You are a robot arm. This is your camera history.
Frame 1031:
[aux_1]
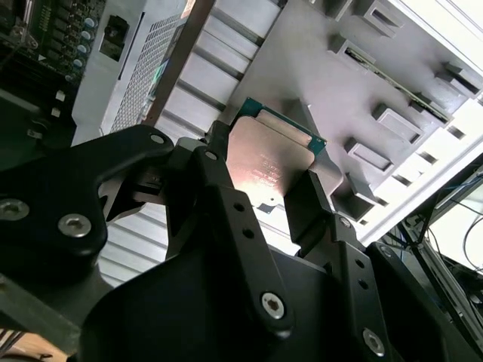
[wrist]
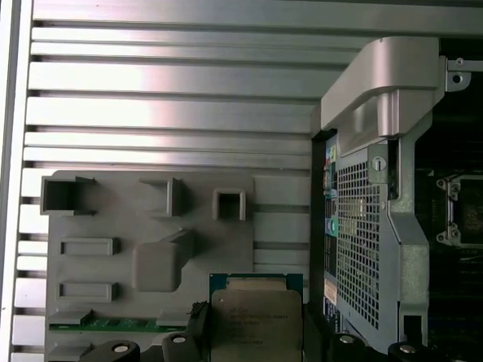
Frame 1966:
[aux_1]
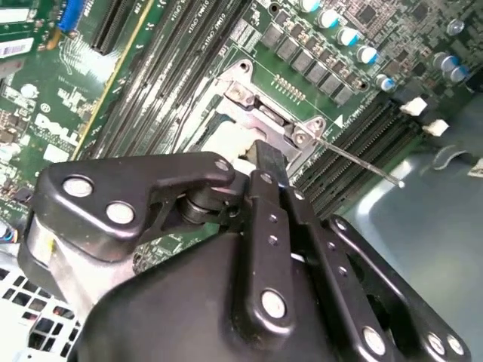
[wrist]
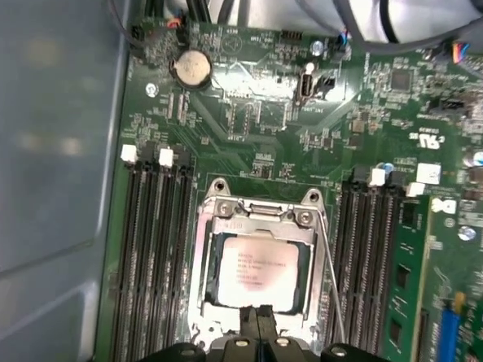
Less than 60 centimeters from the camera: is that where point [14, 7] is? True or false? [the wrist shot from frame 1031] True.
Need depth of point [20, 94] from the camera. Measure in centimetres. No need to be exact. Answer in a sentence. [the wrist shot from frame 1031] The distance from the camera to point [20, 94] is 35 centimeters.
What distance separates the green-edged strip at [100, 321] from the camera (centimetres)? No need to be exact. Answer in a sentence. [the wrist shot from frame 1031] The range from the camera to the green-edged strip at [100, 321] is 32 centimeters.
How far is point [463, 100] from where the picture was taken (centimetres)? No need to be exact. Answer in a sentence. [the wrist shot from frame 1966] Relative to the camera, point [463, 100] sits at a depth of 18 centimeters.
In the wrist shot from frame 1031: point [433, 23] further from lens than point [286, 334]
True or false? True.
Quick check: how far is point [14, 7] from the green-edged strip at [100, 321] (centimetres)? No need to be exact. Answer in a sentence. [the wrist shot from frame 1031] Measured point to point, point [14, 7] and the green-edged strip at [100, 321] are 36 centimeters apart.
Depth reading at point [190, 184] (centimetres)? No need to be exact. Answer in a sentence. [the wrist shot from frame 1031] Measured from the camera, point [190, 184] is 34 centimeters away.
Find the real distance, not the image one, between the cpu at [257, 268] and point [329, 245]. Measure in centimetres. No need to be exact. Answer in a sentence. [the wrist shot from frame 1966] distance from the cpu at [257, 268] to point [329, 245] is roughly 4 centimeters
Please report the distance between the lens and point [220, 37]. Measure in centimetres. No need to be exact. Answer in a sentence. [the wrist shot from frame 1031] From the lens, point [220, 37] is about 36 centimeters away.
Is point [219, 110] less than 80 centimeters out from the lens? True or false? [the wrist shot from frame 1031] True.
